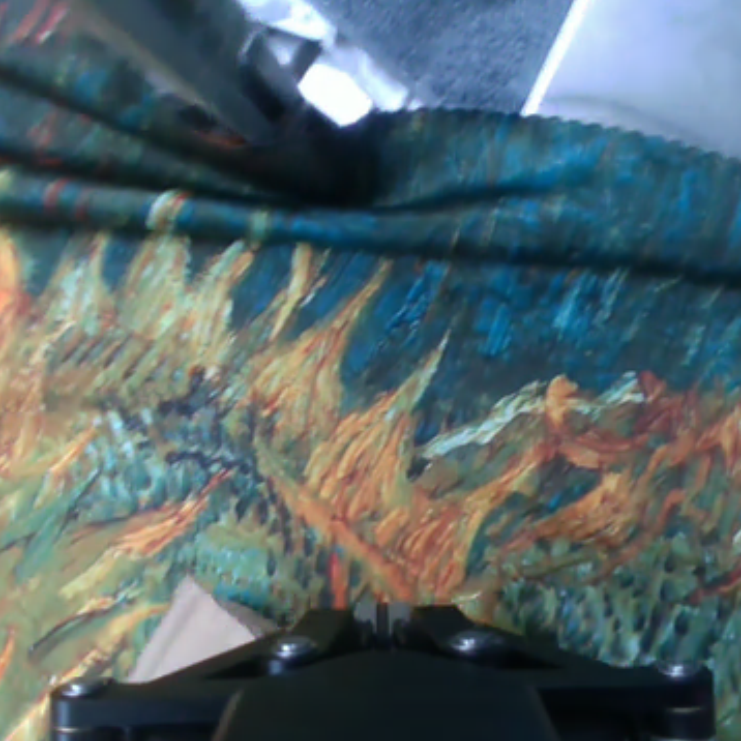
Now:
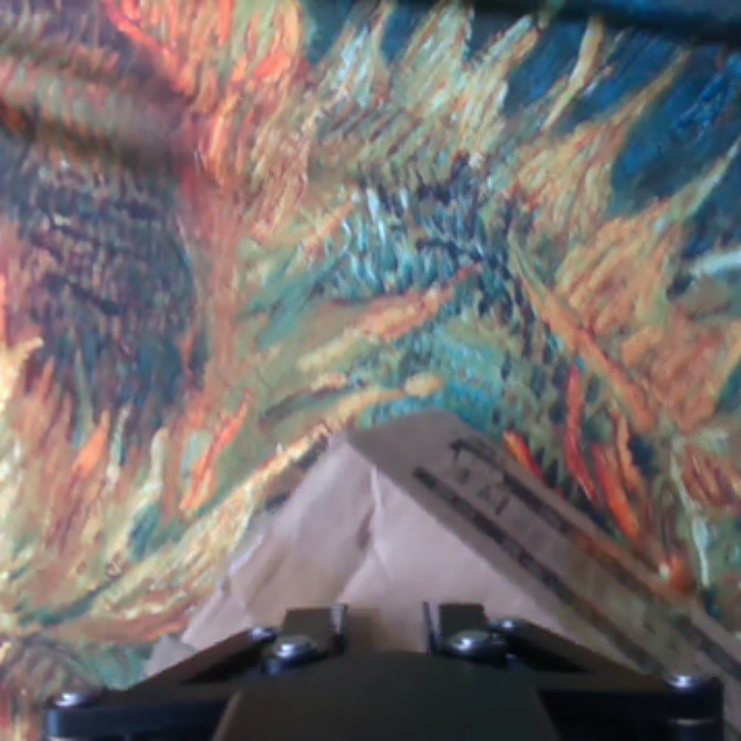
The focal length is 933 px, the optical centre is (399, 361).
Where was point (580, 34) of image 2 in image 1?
[291, 252]
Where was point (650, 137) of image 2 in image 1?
[370, 338]
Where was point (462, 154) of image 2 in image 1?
[198, 369]
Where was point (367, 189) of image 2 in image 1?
[108, 412]
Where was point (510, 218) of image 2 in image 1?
[253, 424]
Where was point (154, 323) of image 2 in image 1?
out of view
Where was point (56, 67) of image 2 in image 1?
out of view
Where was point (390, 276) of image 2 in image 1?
[144, 492]
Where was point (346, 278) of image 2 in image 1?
[99, 500]
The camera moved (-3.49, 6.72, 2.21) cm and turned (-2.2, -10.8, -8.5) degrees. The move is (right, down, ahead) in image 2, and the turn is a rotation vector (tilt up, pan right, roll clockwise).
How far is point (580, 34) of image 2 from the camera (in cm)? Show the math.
In image 1: (291, 252)
Lens distortion: small
With the camera's turn undone = (291, 252) rotated by (2.2, 10.8, 8.5) degrees = (487, 214)
Shift in y = 214 - 34 = 180 px
Pixels from centre = 214 - 361 = -147 px
Depth = (focal length * move down - pixels from centre * move ahead) / shift = (933 * 6.72 - (-147) * 2.21) / 180 = (6269.76 - (-324.87)) / 180 = 6594.63 / 180 = 36.6 cm
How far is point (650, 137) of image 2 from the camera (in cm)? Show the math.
In image 1: (370, 338)
Lens distortion: small
With the camera's turn undone = (370, 338) rotated by (2.2, 10.8, 8.5) degrees = (553, 311)
Shift in y = 311 - 137 = 174 px
Pixels from centre = 311 - 361 = -50 px
Depth = (focal length * move down - pixels from centre * move ahead) / shift = (933 * 6.72 - (-50) * 2.21) / 174 = (6269.76 - (-110.5)) / 174 = 6380.26 / 174 = 36.7 cm
